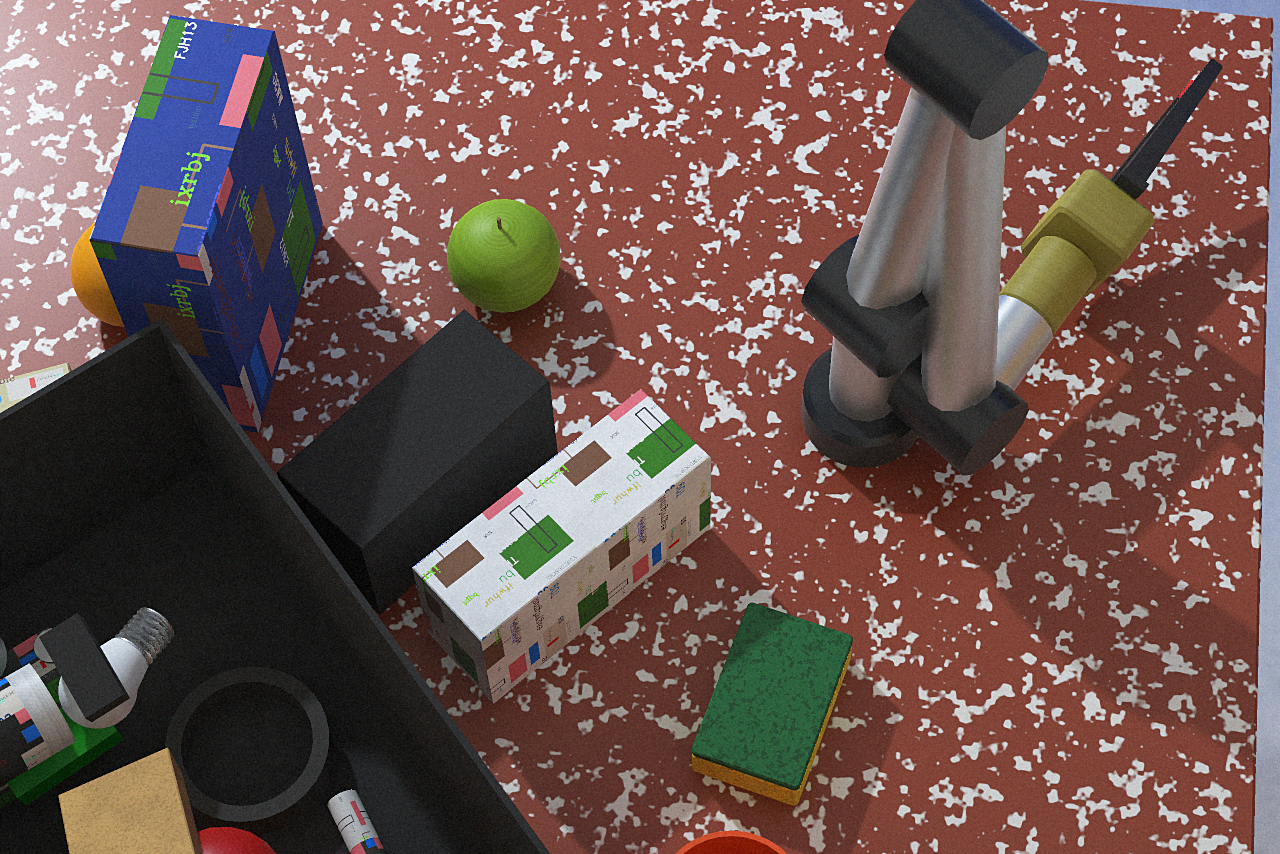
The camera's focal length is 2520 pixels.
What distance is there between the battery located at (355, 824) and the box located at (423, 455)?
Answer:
0.21 meters
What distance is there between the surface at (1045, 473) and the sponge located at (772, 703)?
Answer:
0.24 meters
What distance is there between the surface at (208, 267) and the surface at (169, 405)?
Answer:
0.11 meters
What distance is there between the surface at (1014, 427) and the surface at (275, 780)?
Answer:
0.48 meters
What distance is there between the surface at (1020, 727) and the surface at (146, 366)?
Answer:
0.55 meters
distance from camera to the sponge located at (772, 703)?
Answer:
1.45 meters
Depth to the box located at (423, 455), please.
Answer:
1.46 meters
